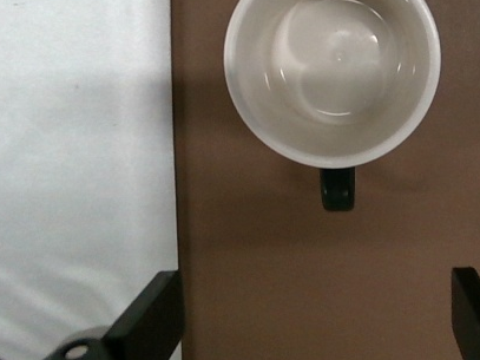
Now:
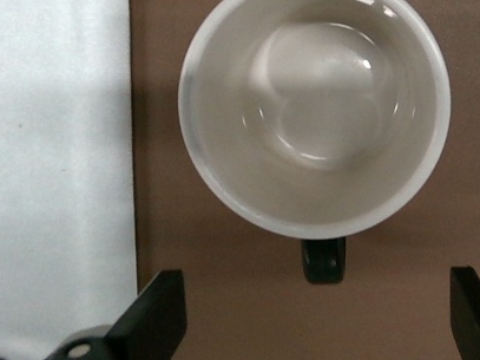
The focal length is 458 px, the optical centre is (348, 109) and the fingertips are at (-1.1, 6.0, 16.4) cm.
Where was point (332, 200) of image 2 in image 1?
[343, 143]
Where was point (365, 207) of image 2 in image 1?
[370, 144]
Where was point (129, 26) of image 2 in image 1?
[170, 1]
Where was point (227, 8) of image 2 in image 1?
out of view
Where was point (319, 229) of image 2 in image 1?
[333, 161]
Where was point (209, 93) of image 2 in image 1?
[242, 60]
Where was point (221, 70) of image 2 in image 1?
[251, 40]
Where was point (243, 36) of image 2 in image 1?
[269, 10]
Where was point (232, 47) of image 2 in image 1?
[260, 21]
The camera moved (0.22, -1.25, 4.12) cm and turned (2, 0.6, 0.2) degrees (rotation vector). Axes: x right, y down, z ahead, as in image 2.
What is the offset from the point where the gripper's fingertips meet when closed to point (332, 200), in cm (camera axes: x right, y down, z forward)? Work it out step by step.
In image 1: (343, 143)
Lens distortion: small
Corrected for the turn = (343, 143) rotated by (-2, -0.6, -0.2) degrees = (338, 159)
Disparity in y = 159 - 200 = -41 px
Pixels from centre = 159 - 109 = 50 px
Depth = (focal length * move down - pixels from centre * move ahead) / disparity = (458 * (-1.25) - 50 * 4.12) / (-41) = (-572.5 - 206) / (-41) = -778.5 / (-41) = 19.0 cm
Right of the camera = (x - centre x) * depth / focal length = (332 - 348) * 19.0 / 458 = -0.7 cm
Down from the camera = (y - centre y) * depth / focal length = (200 - 109) * 19.0 / 458 = 3.8 cm
Offset = (right, down, depth) - fingertips = (-0.7, 3.8, 19.0) - (-1.1, 6.0, 16.4) = (0.4, -2.2, 2.6) cm
If I closed now, would that point be between the fingertips? no
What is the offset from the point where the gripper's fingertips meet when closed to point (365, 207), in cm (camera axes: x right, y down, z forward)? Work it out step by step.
In image 1: (370, 144)
Lens distortion: small
Corrected for the turn = (370, 144) rotated by (-2, -0.6, -0.2) degrees = (365, 160)
Disparity in y = 160 - 207 = -47 px
Pixels from centre = 160 - 109 = 51 px
Depth = (focal length * move down - pixels from centre * move ahead) / disparity = (458 * (-1.25) - 51 * 4.12) / (-47) = (-572.5 - 210.12) / (-47) = -782.62 / (-47) = 16.7 cm
Right of the camera = (x - centre x) * depth / focal length = (365 - 348) * 16.7 / 458 = 0.6 cm
Down from the camera = (y - centre y) * depth / focal length = (207 - 109) * 16.7 / 458 = 3.6 cm
Offset = (right, down, depth) - fingertips = (0.6, 3.6, 16.7) - (-1.1, 6.0, 16.4) = (1.7, -2.4, 0.3) cm
If I closed now, would that point be between the fingertips? no
